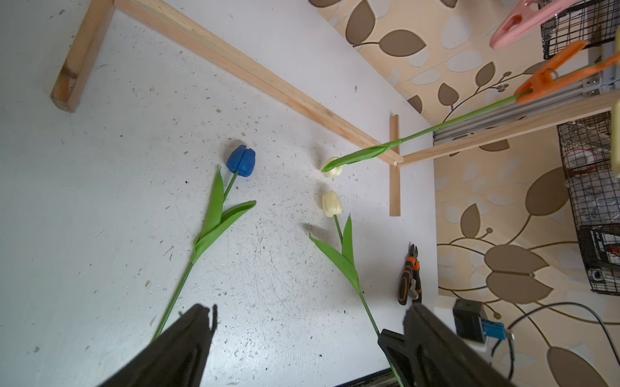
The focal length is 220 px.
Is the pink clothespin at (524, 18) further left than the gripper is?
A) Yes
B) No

B)

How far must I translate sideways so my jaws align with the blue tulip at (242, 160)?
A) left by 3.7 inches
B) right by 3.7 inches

A)

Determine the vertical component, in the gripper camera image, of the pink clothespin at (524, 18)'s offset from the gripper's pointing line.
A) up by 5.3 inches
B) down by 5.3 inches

A)

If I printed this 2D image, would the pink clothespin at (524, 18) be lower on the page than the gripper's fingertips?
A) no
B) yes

A)

